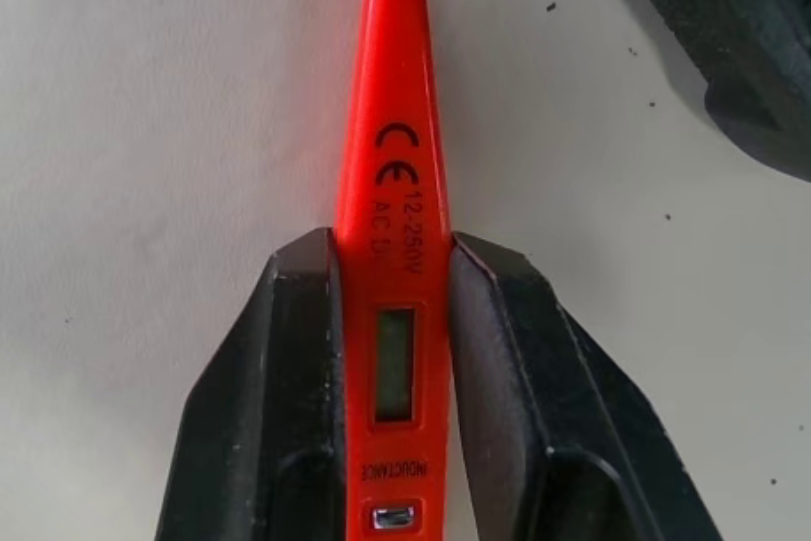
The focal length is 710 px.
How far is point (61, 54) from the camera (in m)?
0.092
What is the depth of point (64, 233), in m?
0.100
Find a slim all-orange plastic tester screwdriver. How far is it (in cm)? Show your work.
Location: (391, 233)
Edges: (339, 208), (445, 205)
Apparent size = √((445 - 339)² + (208 - 205)²) = 106 px
True size ≈ 1.4 cm
Distance from the camera = focal length × true size / apparent size = 710 × 1.4 / 106 = 9.4 cm
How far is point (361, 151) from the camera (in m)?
0.090
